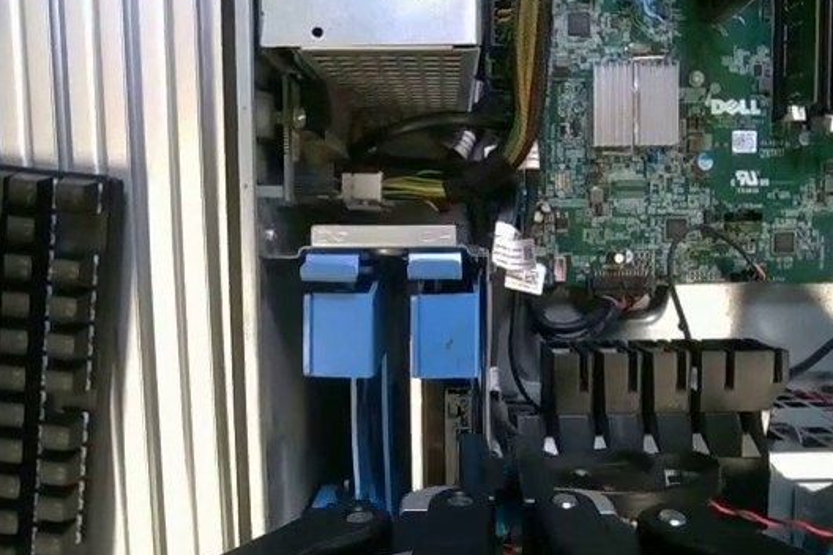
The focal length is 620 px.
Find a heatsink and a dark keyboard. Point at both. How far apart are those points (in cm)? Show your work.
Heatsink: at (636, 95), depth ~ 31.6 cm
Dark keyboard: at (33, 234), depth ~ 31.6 cm
Gap across the image ~ 31.7 cm
Depth gap = 31.6 - 31.6 = 0.0 cm
Total distance = sqrt(gap across the image**2 + depth gap**2) = sqrt(31.7**2 + 0.0**2) = 31.7 cm
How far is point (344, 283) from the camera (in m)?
0.20
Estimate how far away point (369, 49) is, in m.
0.18
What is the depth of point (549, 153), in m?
0.33
